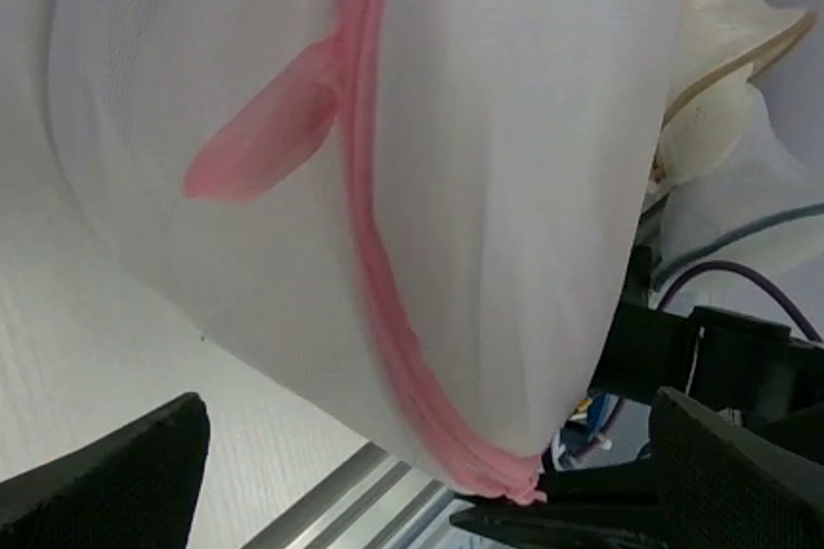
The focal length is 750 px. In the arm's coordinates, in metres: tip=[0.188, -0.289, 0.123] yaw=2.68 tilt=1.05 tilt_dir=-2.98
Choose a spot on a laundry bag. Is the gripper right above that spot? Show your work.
Laundry bag: pixel (421, 134)
Where the gripper would land: (417, 404)
Offset right in the picture ≈ -0.007 m
Offset up in the picture ≈ 0.054 m
Picture right, in the arm's axes = (cos(yaw), sin(yaw)) = (cos(2.68), sin(2.68)) = (-0.895, 0.445)
Picture up, in the arm's axes = (-sin(yaw), cos(yaw)) = (-0.445, -0.895)
Move = offset right · picture right + offset up · picture up = -0.007 · (-0.895, 0.445) + 0.054 · (-0.445, -0.895) = (-0.018, -0.051) m
Goal = tip + move = (0.188, -0.289) + (-0.018, -0.051) = (0.170, -0.340) m
Length of the move = √((-0.018)² + (-0.051)²) = 0.054 m
Lined up (within 0.02 m)? 0.054 ≥ 0.02, so no
